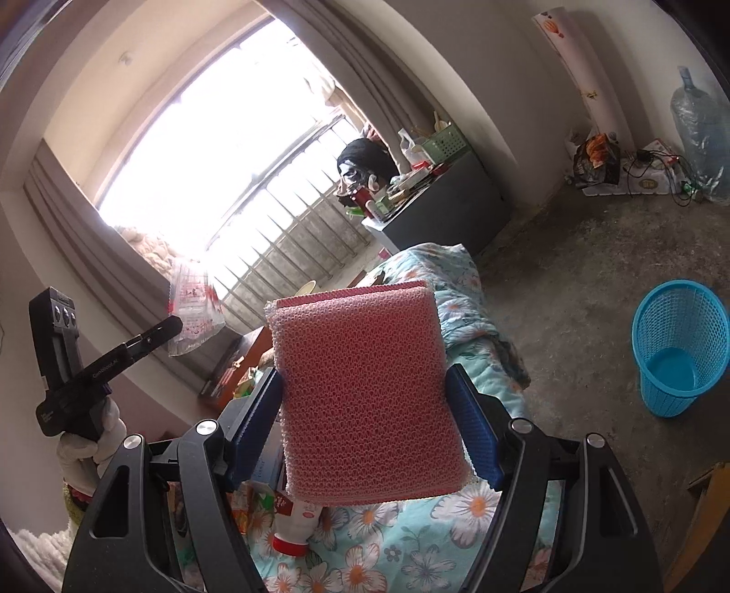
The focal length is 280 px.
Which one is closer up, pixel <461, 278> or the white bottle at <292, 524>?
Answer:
the white bottle at <292, 524>
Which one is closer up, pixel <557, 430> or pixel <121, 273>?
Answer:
pixel <557, 430>
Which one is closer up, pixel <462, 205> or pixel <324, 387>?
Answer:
pixel <324, 387>
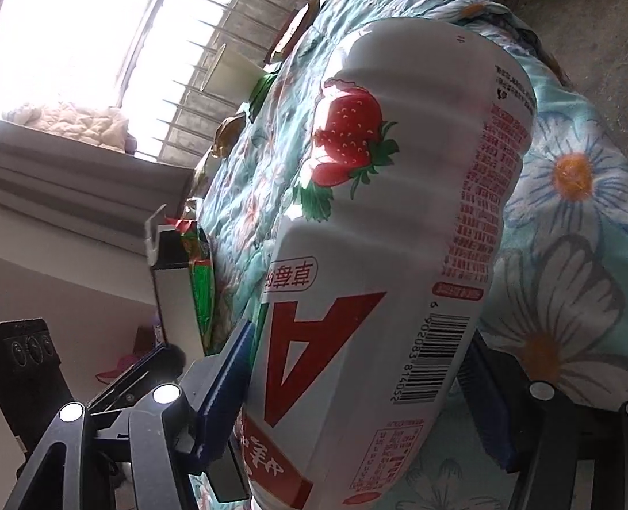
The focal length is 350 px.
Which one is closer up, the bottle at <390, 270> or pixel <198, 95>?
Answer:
the bottle at <390, 270>
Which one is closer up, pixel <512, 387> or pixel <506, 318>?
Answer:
pixel <512, 387>
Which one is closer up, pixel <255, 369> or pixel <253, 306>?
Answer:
pixel <255, 369>
